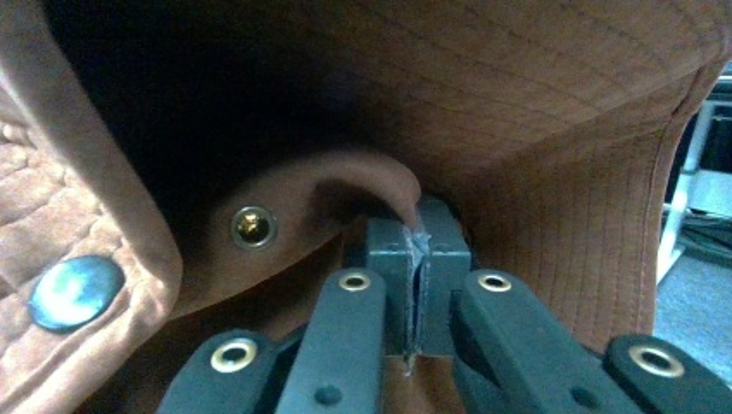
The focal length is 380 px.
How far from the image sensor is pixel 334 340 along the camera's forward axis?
6.3cm

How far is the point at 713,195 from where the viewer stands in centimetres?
129.8

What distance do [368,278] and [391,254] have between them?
1.1 centimetres

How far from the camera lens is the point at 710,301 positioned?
129.9cm

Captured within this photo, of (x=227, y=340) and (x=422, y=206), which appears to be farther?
(x=422, y=206)

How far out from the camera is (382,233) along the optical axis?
9.9 centimetres

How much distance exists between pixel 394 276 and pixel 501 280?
0.079ft

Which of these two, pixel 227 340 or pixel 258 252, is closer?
pixel 227 340

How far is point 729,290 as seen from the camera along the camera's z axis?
1.333m

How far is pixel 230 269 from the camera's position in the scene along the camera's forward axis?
10.5 centimetres

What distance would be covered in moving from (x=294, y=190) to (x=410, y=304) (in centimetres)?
4.4

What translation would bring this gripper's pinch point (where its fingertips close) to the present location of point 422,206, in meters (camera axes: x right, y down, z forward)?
(0.011, -0.007, 0.020)

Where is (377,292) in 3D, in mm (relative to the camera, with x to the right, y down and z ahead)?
(2, 17, 75)

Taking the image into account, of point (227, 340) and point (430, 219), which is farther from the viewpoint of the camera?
point (430, 219)

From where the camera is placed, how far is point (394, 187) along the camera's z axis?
0.110 metres

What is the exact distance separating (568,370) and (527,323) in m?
0.011

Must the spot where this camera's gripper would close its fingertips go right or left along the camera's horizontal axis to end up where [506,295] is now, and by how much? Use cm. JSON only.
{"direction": "right", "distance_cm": 2.0}

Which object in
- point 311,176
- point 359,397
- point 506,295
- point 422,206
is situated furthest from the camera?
point 422,206

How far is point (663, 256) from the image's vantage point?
146.3 cm

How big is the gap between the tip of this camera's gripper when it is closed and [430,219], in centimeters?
1.1

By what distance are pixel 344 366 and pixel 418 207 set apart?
79mm

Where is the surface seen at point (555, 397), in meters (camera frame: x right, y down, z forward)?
(0.027, 0.027, 0.052)

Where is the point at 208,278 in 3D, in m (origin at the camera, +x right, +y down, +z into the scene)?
(-0.044, 0.020, 0.104)

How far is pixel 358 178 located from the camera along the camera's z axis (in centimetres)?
10.6

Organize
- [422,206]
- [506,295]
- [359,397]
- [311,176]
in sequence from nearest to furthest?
[359,397] → [506,295] → [311,176] → [422,206]

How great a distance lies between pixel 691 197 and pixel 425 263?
1.705 meters
